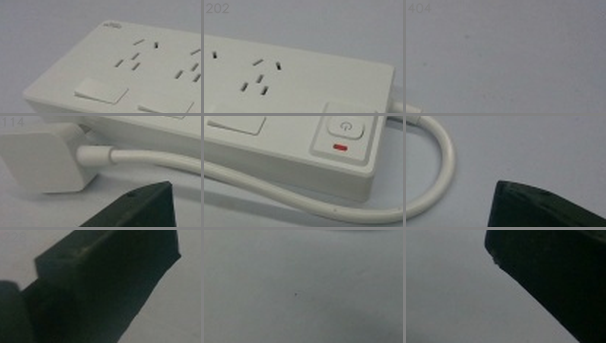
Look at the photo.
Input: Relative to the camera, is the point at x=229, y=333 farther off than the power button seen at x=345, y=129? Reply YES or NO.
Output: NO.
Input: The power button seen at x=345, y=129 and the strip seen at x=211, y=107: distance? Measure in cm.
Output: 7.7cm.
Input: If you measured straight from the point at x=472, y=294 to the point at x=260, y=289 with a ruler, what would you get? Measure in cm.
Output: 9.7cm.
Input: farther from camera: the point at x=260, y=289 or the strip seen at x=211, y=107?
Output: The strip seen at x=211, y=107.
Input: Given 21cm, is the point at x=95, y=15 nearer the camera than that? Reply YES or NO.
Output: NO.
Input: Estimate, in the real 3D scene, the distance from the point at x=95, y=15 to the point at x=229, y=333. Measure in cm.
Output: 30.0cm.
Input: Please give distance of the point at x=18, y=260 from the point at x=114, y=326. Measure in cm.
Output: 13.9cm.
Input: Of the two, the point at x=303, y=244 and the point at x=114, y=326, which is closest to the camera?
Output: The point at x=114, y=326.
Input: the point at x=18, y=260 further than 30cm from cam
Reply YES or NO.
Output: NO.
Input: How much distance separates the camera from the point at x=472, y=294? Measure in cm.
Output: 14.5cm.
